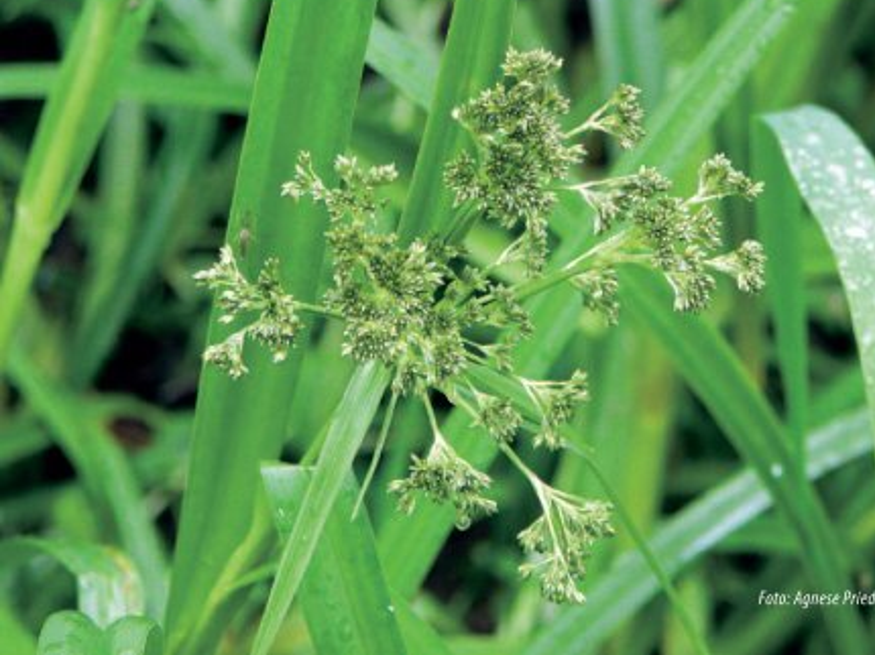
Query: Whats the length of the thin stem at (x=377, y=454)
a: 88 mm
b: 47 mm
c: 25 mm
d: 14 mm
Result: c
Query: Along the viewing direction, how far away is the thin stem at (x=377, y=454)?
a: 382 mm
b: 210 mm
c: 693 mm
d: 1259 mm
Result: a
